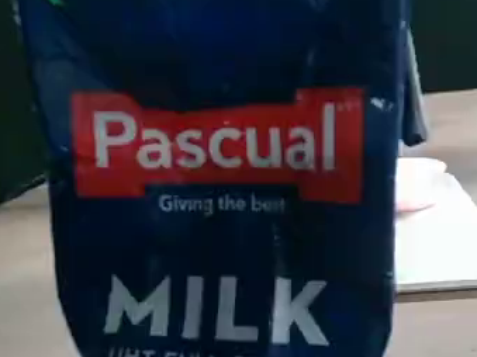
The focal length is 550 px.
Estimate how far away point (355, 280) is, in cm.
8.4
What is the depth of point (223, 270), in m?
0.086
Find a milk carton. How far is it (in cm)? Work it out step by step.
Pixel: (231, 262)
Endpoints: (53, 255), (394, 229)
Size in the image = √((394 − 53)² + (255 − 229)²) = 342 px
True size ≈ 5.4 cm
Depth = focal length × true size / size in the image = 550 × 5.4 / 342 = 8.7 cm
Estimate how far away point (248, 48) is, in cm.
7.8
